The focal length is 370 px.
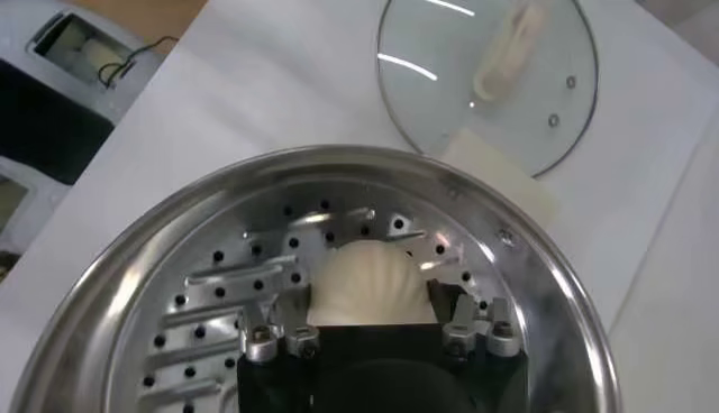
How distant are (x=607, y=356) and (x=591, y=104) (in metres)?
0.376

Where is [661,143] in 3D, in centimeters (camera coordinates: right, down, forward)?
(39.1, -9.2, 47.9)

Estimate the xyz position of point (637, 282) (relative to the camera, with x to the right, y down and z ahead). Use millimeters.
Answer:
(342, 86, 455)

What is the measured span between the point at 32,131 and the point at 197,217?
0.765 metres

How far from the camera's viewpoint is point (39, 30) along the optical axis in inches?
33.47

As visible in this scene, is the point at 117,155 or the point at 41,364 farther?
the point at 117,155

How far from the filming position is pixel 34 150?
0.742m

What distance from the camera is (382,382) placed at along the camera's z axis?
0.124 metres

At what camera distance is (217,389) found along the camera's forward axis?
0.236 metres

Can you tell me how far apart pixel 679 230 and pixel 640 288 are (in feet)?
0.316

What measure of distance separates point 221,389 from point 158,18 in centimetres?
104.0

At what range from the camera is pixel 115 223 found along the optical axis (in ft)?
1.192

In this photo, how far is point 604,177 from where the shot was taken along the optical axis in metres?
0.461

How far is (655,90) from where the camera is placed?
19.10 inches

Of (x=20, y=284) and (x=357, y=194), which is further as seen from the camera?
(x=20, y=284)

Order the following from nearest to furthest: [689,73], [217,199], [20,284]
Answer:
[217,199]
[20,284]
[689,73]

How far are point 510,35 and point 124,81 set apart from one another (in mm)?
843

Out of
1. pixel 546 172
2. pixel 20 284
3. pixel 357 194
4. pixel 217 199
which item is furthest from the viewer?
pixel 546 172

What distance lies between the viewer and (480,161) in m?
0.423

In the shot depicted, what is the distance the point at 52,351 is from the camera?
16.1 centimetres

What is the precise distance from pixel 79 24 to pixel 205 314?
3.316 feet

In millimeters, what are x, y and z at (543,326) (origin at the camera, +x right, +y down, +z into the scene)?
(112, 70, 228)
